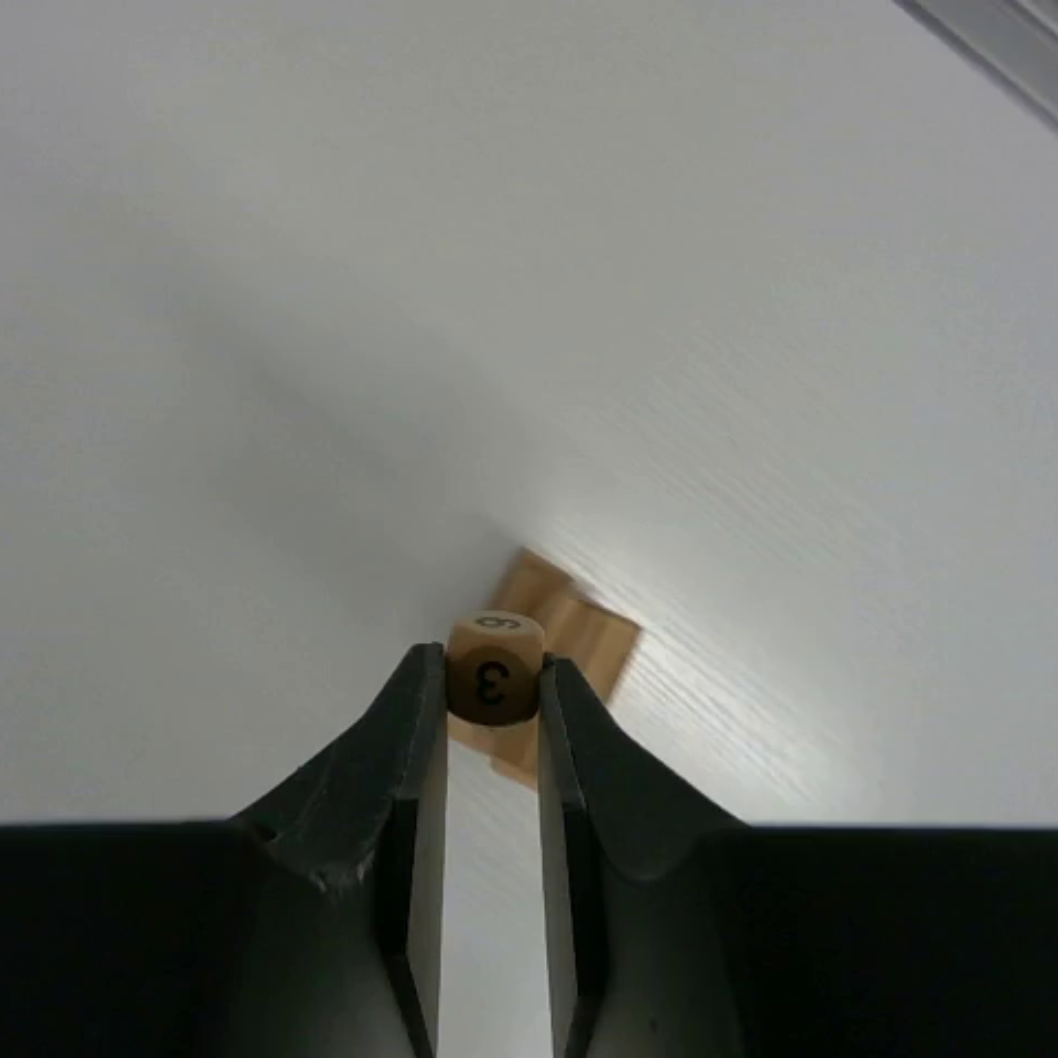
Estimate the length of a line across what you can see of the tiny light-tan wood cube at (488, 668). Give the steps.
Actual size ≈ 1.4 cm
Edge pixels: (448, 668), (541, 668)
Apparent size = 541 - 448 = 93 px
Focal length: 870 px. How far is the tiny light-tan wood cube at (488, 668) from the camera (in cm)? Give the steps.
Distance from the camera = focal length * actual size / apparent size = 870 * 1.4 / 93 = 13.1 cm
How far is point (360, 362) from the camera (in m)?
0.372
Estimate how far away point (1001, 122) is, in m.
0.377
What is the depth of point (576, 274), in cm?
37.3
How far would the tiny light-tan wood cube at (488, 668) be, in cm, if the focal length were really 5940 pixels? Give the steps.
Distance from the camera = focal length * actual size / apparent size = 5940 * 1.4 / 93 = 89.4 cm
